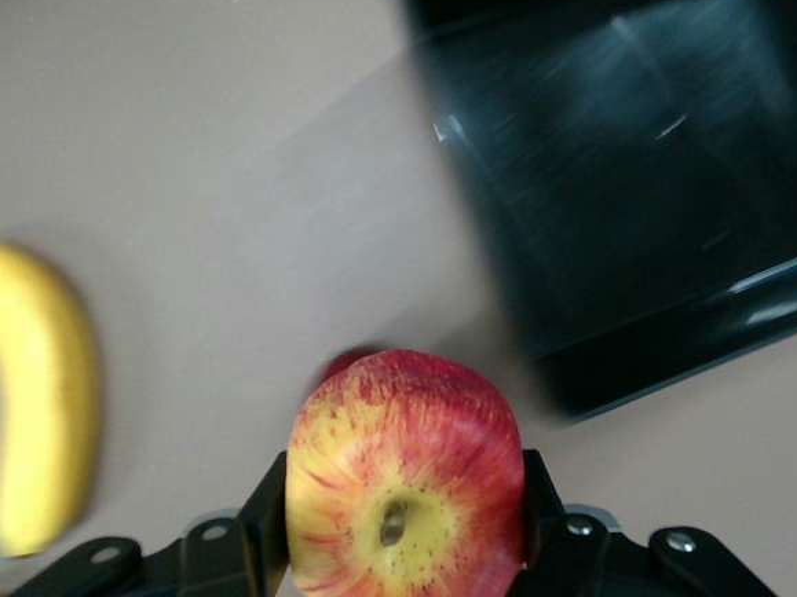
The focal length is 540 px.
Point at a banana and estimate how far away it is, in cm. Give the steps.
Location: (50, 396)
Edges: (50, 267), (50, 542)
Span in pixels = 542 - 267 = 275 px
True span ~ 15.4 cm
Depth = focal length * true span / span in pixels = 540 * 15.4 / 275 = 30.2 cm
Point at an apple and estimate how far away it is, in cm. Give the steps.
Location: (405, 487)
Edges: (287, 473), (523, 473)
Span in pixels = 523 - 287 = 236 px
True span ~ 5.9 cm
Depth = focal length * true span / span in pixels = 540 * 5.9 / 236 = 13.5 cm
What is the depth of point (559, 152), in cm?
34.2
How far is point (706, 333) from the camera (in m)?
0.354
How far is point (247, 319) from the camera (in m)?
0.328
